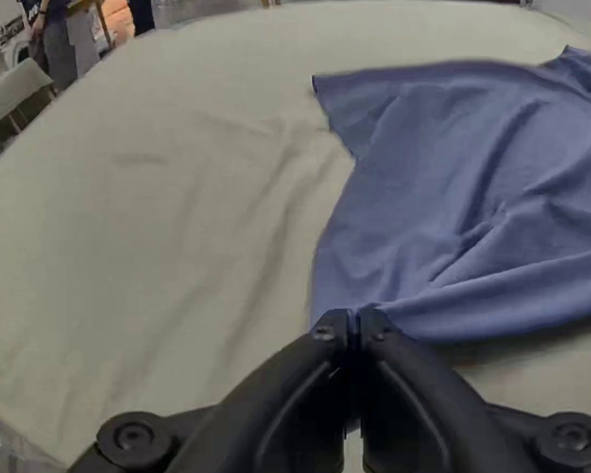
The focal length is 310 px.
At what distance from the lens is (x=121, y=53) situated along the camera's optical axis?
88.9cm

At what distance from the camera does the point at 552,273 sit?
150 mm

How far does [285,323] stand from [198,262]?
97 mm

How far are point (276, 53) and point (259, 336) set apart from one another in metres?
0.545

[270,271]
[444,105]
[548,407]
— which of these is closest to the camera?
[548,407]

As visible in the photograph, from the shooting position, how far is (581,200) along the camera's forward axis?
197 millimetres

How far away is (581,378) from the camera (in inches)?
4.86

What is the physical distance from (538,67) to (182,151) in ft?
1.868

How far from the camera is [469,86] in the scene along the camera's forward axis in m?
0.325

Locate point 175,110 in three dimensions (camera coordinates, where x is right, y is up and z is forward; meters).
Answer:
(-0.203, 0.194, 0.454)

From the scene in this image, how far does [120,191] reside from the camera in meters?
0.350

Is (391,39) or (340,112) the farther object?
(391,39)

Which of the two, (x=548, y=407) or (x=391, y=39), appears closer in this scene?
(x=548, y=407)

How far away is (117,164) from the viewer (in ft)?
1.277

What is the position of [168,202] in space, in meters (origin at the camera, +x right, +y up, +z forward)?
(-0.139, 0.032, 0.317)

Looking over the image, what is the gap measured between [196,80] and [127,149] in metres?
0.211

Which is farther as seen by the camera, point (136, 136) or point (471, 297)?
point (136, 136)

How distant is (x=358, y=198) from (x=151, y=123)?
0.372 m

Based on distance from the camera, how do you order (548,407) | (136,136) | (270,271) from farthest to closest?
1. (136,136)
2. (270,271)
3. (548,407)

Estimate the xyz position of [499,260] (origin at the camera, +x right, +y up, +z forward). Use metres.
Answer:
(0.130, -0.021, 0.170)

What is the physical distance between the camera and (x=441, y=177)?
10.23 inches

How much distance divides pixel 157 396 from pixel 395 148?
30.7cm

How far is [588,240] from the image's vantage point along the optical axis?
6.37 inches
